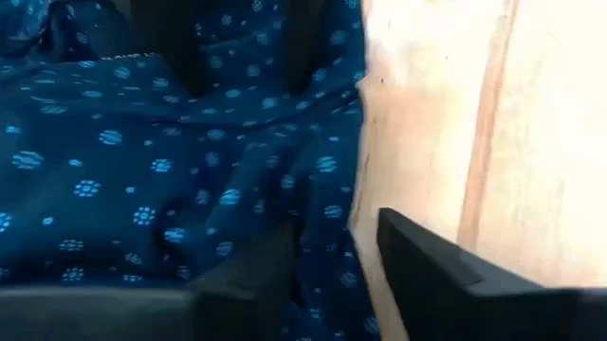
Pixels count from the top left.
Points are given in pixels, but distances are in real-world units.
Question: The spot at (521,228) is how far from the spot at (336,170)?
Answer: 60 mm

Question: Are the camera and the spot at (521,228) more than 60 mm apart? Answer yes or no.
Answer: yes

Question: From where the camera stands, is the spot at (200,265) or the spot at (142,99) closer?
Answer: the spot at (200,265)

